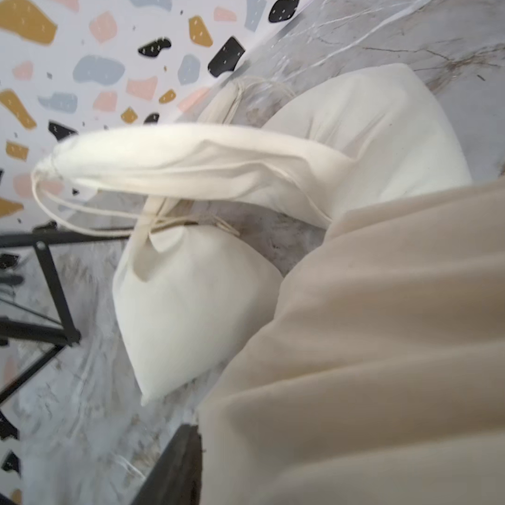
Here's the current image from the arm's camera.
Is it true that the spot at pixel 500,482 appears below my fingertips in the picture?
yes

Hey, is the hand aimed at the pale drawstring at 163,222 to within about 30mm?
no

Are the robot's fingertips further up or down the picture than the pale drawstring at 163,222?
down

